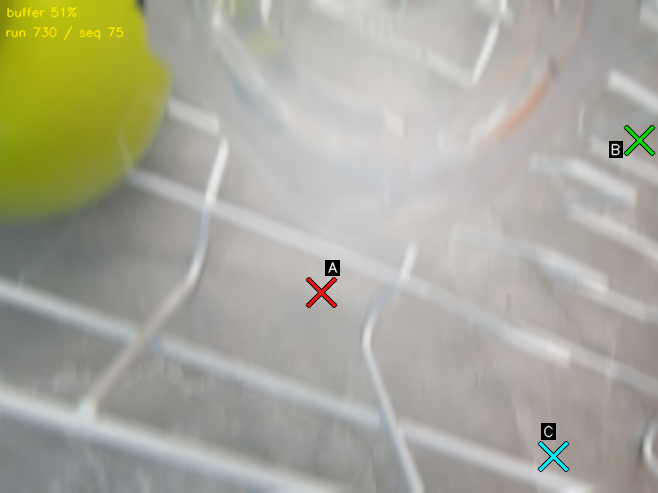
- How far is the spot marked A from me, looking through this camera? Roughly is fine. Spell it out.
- Twenty-five centimetres.
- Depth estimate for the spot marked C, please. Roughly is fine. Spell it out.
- Twenty-six centimetres.
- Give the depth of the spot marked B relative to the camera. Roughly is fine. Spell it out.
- Twenty-six centimetres.
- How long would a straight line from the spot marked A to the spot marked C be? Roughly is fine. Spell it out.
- Thirteen centimetres.
